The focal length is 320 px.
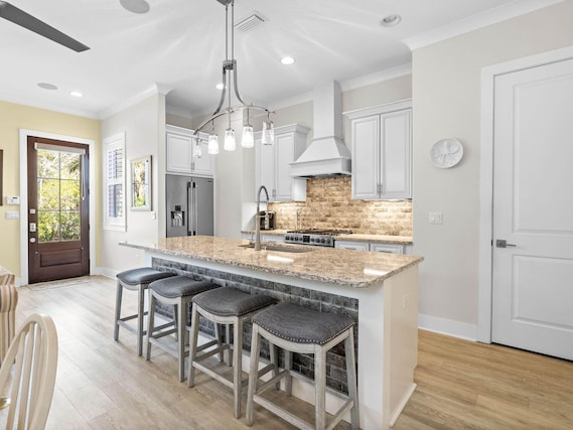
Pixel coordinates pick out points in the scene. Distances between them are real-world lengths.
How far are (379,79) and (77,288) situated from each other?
524 cm

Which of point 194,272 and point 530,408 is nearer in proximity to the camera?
point 530,408

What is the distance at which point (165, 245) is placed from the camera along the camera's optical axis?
2742mm

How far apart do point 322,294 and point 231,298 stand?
0.59 meters

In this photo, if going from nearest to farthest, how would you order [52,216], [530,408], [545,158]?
[530,408]
[545,158]
[52,216]

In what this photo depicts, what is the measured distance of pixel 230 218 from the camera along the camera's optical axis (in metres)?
5.37

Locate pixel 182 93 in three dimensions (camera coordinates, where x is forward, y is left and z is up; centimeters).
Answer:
(479, 157, 184)

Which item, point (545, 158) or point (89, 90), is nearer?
point (545, 158)

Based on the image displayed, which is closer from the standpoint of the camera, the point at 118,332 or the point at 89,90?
the point at 118,332

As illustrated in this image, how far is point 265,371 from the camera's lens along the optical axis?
201 cm

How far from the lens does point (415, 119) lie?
3.41 m

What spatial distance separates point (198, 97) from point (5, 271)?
351 cm

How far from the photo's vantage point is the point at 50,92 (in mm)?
4575

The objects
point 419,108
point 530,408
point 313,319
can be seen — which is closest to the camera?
point 313,319

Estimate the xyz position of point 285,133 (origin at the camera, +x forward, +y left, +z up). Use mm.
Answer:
(4906, 23, 1244)

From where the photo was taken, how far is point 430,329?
3.30 metres

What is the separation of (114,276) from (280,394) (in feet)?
14.4

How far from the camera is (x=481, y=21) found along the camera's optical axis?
2986 mm

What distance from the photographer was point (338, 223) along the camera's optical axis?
15.8 ft

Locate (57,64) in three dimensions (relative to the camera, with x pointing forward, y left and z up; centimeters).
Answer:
(376, 276, 181)

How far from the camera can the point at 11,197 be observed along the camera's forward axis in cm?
471

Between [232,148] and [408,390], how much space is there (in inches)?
82.4

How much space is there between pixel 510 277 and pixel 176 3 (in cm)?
372
